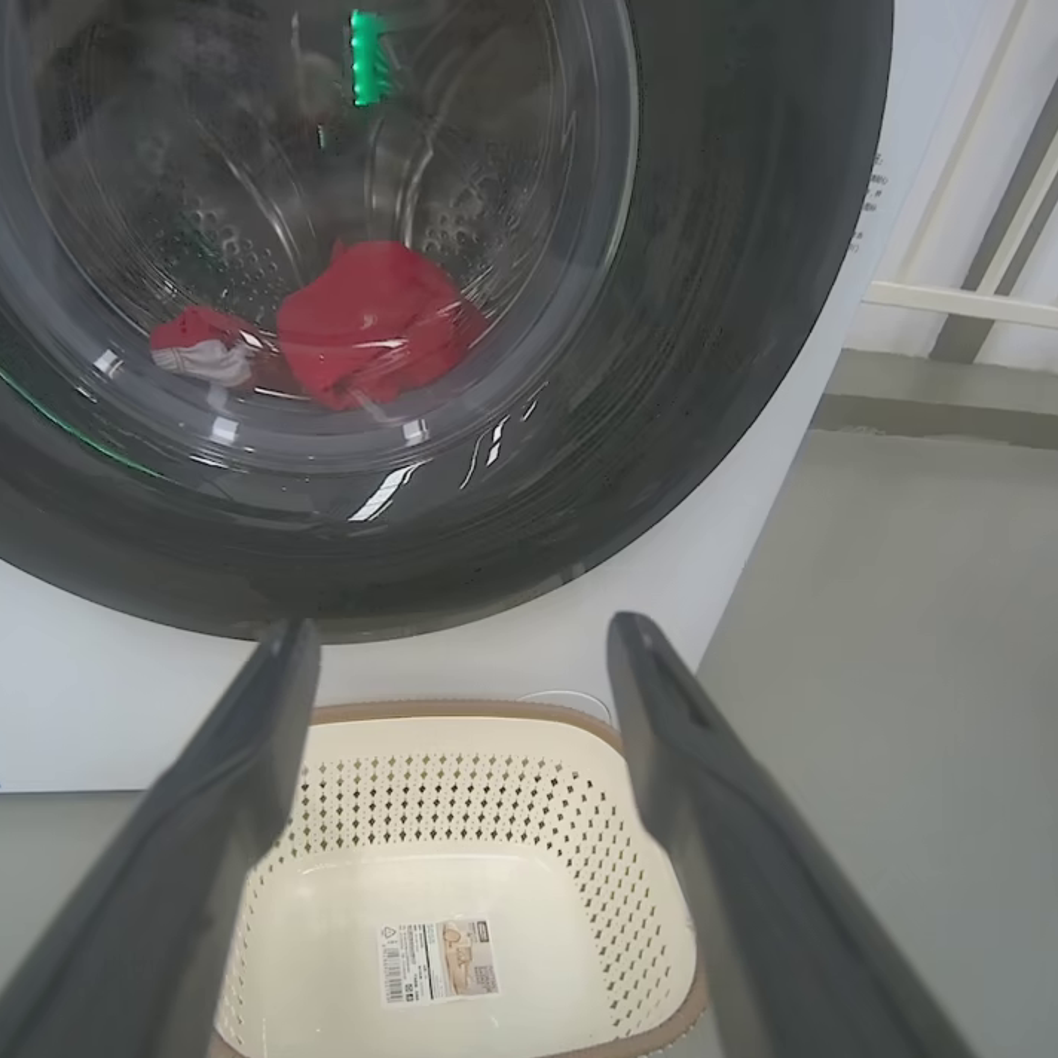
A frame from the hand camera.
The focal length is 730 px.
What width must the gripper clear to close on the red garment at (378, 329)?
=> approximately 11.2 cm
